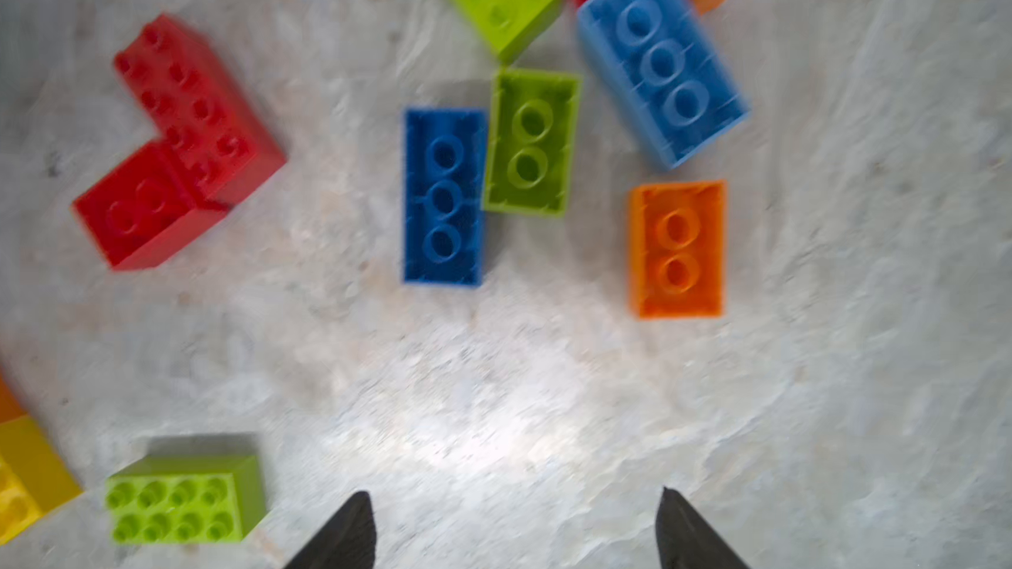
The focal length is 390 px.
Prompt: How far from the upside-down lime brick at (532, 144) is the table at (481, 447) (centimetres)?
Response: around 13.0 centimetres

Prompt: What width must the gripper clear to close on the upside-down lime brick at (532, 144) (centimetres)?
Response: around 3.2 centimetres

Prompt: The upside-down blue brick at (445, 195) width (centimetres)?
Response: around 3.1 centimetres

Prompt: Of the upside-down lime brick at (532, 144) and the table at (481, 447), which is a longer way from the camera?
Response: the table

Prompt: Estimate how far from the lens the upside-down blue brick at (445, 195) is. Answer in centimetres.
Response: around 16.0 centimetres

